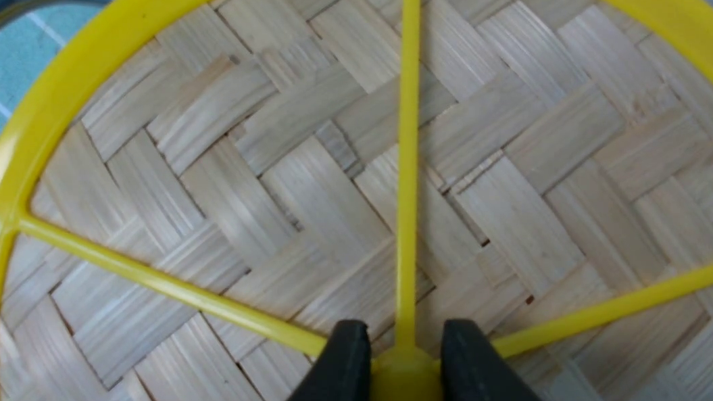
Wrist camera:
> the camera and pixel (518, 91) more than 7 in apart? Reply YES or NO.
NO
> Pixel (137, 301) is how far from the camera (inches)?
5.1 in
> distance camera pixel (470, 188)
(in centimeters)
11.7 cm
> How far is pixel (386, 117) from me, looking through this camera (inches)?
4.8 in
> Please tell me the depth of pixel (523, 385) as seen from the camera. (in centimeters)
8.8 cm
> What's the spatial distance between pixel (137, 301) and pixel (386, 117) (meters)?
0.064 m
